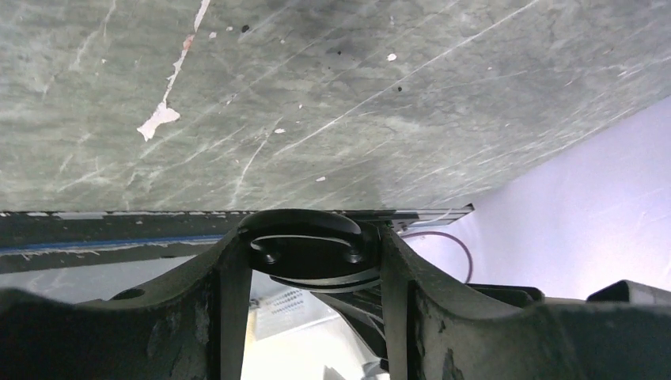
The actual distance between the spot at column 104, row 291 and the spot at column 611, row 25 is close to 62 centimeters.
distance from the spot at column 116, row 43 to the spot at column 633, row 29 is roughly 38 centimeters
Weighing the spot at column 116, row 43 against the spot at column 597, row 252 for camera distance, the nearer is the spot at column 116, row 43.
